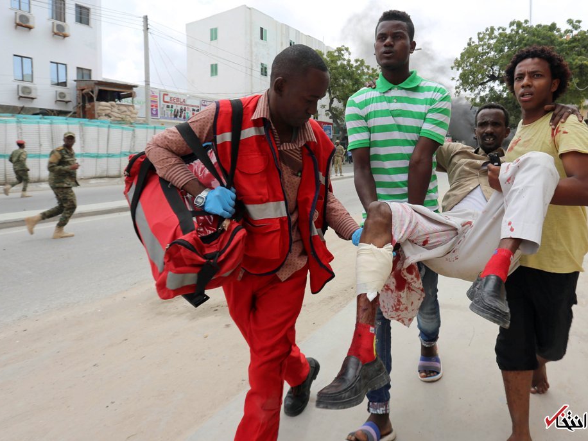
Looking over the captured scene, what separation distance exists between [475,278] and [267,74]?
34604 millimetres

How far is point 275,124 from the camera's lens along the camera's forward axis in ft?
6.28

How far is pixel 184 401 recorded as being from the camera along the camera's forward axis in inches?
98.8

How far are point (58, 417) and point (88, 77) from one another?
2510 centimetres

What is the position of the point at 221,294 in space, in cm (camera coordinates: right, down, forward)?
(-72, 73, 437)

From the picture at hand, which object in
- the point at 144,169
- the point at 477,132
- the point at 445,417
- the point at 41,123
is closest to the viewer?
the point at 144,169

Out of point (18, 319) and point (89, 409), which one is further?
point (18, 319)

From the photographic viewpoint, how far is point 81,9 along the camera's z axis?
2333 centimetres

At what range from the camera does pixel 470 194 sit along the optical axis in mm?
2273

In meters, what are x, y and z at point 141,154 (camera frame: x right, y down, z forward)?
(-0.67, -0.29, 1.94)

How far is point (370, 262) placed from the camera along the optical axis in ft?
5.34

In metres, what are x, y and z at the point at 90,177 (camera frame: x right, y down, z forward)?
(-7.86, -1.67, 17.03)

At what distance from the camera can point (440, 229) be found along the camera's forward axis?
6.31 ft

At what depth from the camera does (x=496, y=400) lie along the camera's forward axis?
2.43m

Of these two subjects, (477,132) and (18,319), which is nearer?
(477,132)

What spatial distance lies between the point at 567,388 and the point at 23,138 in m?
16.3

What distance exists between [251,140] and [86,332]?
8.70ft

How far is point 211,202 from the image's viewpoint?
170cm

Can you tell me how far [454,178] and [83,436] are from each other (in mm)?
2372

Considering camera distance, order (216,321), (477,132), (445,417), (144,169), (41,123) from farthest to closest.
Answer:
(41,123) > (216,321) > (477,132) > (445,417) > (144,169)

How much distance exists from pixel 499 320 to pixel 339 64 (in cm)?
3333

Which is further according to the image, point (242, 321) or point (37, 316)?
point (37, 316)

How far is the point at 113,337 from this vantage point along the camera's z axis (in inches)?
136
